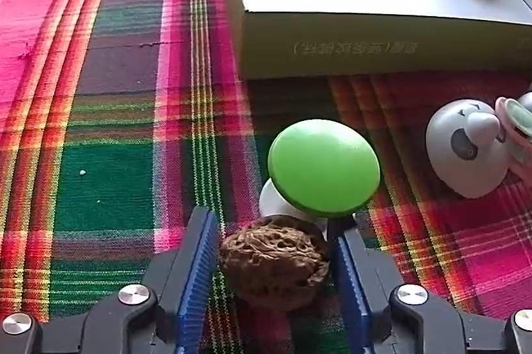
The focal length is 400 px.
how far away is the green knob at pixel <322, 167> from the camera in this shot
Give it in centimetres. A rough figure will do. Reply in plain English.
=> I'd estimate 11 cm.
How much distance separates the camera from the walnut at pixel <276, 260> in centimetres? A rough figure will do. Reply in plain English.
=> About 10 cm from the camera.
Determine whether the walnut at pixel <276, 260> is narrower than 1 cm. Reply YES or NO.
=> NO
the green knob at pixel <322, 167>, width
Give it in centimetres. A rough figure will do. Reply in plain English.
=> Looks like 3 cm.
